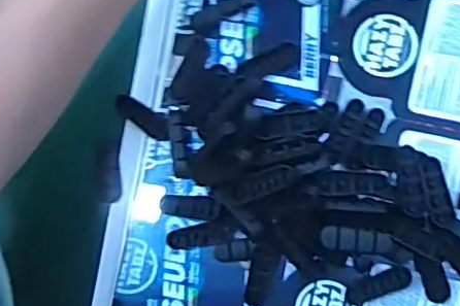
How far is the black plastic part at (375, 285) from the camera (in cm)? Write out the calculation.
Edges: (346, 297), (411, 272)
Physical size ≈ 4.9 cm
Apparent size = √((411 − 346)² + (297 − 272)²) = 70 px
Focal length ≈ 610 px
Distance = focal length × physical size / apparent size = 610 × 4.9 / 70 = 42.7 cm
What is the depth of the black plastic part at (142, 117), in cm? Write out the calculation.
Edges: (115, 104), (168, 131)
Physical size ≈ 4.3 cm
Apparent size = √((168 − 115)² + (131 − 104)²) = 59 px
Distance = focal length × physical size / apparent size = 610 × 4.3 / 59 = 44.5 cm
